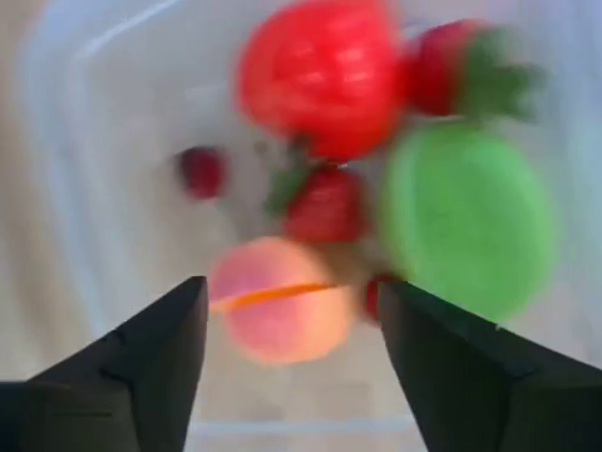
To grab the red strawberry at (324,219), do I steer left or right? right
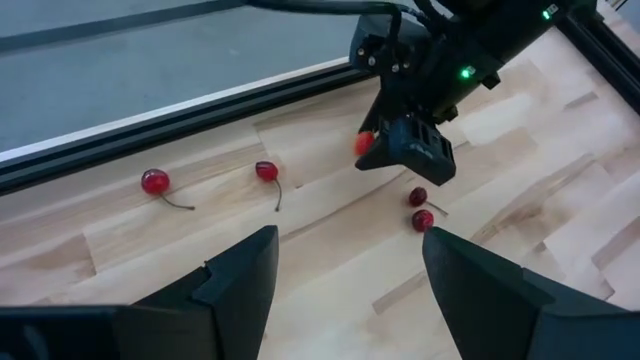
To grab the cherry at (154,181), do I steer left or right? left
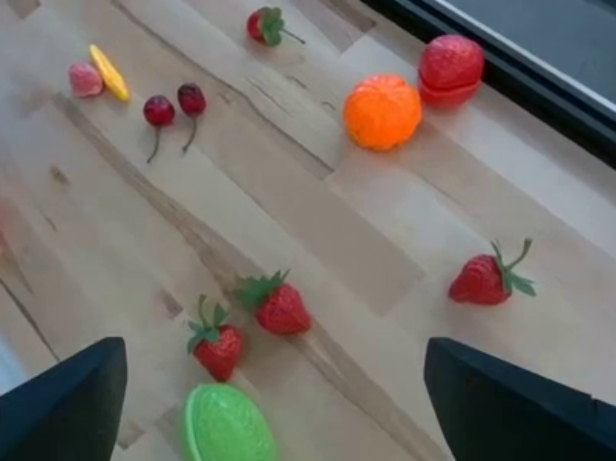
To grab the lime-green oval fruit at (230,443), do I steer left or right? left
